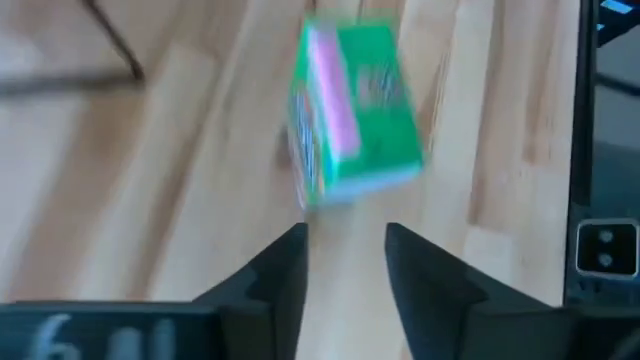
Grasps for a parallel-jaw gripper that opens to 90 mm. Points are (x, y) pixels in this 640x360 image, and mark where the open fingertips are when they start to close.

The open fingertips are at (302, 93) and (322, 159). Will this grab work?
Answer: No

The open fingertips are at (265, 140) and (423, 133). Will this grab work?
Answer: Yes

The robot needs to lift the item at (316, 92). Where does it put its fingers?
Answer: [[293, 49], [395, 197]]

